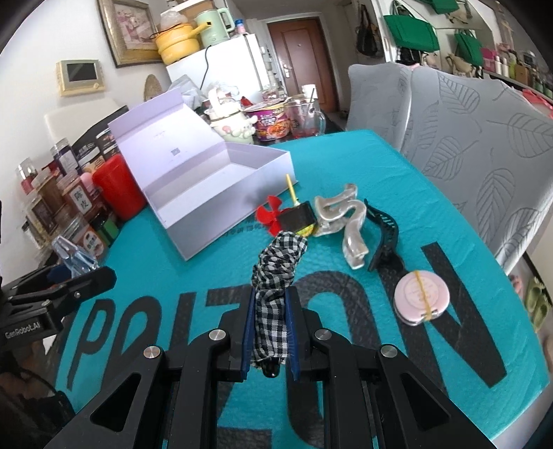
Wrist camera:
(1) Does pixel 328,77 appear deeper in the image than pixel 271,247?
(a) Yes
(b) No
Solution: a
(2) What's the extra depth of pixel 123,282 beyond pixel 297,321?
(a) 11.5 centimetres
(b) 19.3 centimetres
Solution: b
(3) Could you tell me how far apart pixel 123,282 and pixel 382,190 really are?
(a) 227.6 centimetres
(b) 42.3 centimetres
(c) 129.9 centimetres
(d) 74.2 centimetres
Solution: b
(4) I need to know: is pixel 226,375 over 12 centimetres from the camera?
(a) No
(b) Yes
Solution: a
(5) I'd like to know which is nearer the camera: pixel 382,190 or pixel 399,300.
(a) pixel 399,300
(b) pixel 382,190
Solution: a
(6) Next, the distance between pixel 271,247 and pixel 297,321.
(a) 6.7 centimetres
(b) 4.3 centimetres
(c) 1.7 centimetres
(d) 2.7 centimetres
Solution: a
